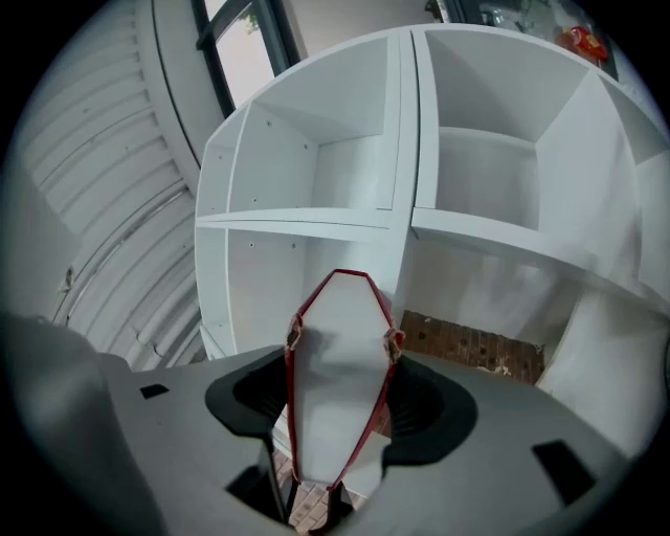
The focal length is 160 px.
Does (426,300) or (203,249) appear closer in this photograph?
(203,249)

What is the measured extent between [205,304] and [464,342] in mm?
1267

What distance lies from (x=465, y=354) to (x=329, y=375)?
0.97 m

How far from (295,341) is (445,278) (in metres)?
0.83

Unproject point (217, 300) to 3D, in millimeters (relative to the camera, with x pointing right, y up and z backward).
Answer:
(-506, -138, -568)

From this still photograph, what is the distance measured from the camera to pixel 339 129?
35.2 centimetres

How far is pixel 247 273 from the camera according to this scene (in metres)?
0.35

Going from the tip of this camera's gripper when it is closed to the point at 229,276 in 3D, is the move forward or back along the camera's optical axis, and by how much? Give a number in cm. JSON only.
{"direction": "forward", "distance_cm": 20.8}

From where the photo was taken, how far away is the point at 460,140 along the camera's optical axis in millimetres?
297

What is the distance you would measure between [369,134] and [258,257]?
0.44m

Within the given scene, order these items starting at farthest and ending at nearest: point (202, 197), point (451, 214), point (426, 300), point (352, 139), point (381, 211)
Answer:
point (426, 300) > point (202, 197) > point (352, 139) > point (381, 211) > point (451, 214)

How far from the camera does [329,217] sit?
0.541ft

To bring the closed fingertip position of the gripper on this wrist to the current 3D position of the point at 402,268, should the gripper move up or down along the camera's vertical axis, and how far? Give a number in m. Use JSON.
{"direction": "up", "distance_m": 0.053}

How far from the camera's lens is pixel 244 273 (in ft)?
1.12

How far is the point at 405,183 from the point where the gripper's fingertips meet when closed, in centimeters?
14.1

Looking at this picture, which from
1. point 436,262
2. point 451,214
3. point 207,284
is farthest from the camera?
point 436,262

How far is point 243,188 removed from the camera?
29.5 centimetres

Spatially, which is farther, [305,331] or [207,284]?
[207,284]

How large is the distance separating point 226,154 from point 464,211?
0.88 m

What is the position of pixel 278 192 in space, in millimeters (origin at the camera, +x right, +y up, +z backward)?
(-152, 198, -376)

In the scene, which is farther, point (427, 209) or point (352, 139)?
point (352, 139)

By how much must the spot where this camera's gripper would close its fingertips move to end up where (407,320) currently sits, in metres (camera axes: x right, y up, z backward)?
(0.426, -0.261, -0.766)

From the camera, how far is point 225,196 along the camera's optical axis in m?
0.51

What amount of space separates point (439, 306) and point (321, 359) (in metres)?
0.92

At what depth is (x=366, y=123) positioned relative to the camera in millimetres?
311

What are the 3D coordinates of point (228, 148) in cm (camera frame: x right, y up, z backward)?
(-40.9, 45.3, -44.1)

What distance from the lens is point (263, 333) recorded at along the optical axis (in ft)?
1.37
